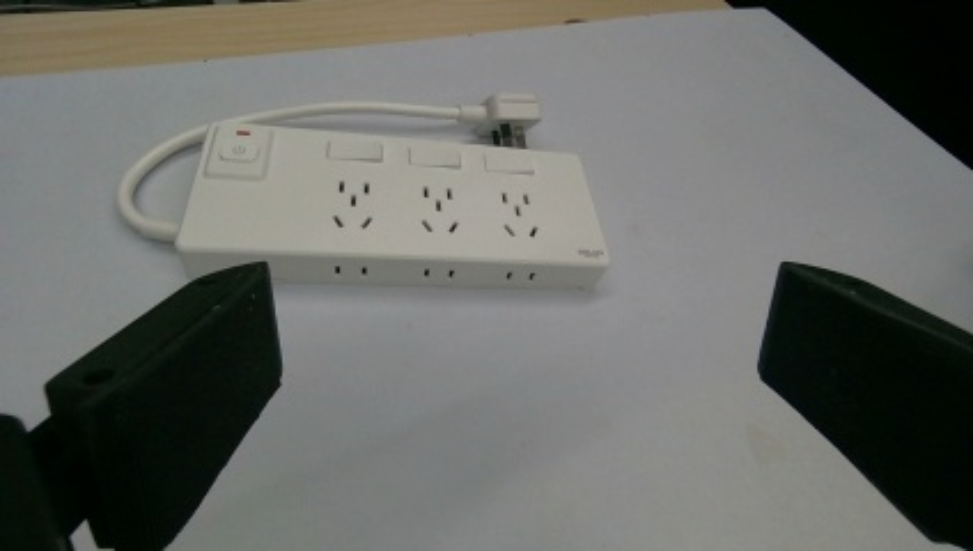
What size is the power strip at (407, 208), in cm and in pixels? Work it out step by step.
Actual size ≈ 20.7 cm
Edge pixels: (191, 198), (594, 217)
Size in the image = √((594 - 191)² + (217 - 198)²) = 403 px
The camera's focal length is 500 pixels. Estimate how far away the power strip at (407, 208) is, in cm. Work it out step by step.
Depth = focal length · actual size / size in the image = 500 · 20.7 / 403 = 25.7 cm
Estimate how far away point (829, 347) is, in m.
0.08
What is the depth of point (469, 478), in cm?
21.4
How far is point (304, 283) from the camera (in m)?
0.25
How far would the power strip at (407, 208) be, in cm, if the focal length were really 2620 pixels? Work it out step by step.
Depth = focal length · actual size / size in the image = 2620 · 20.7 / 403 = 134.6 cm
